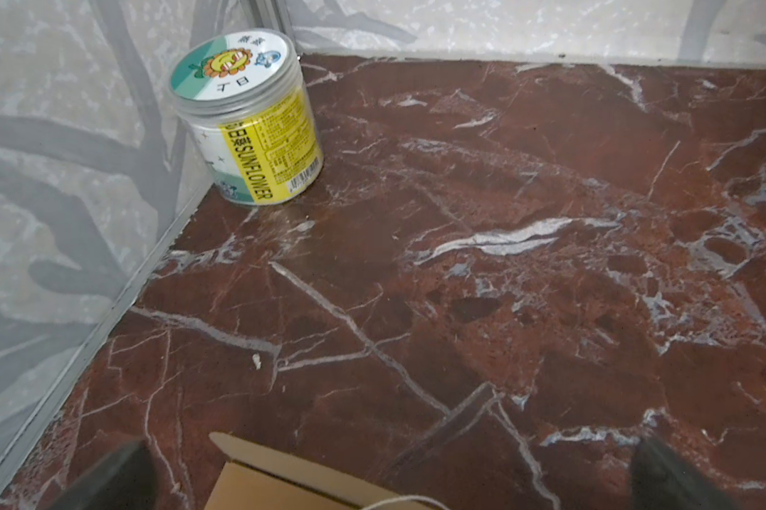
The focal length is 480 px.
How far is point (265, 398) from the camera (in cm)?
24.5
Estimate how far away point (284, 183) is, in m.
0.33
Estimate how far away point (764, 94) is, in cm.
34.6
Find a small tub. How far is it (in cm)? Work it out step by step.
Pixel: (240, 96)
Endpoints: (192, 134), (309, 104)
Apparent size = √((309 − 192)² + (134 − 104)²) = 121 px
Actual size ≈ 7.5 cm
Distance = focal length × actual size ÷ apparent size = 480 × 7.5 ÷ 121 = 29.8 cm
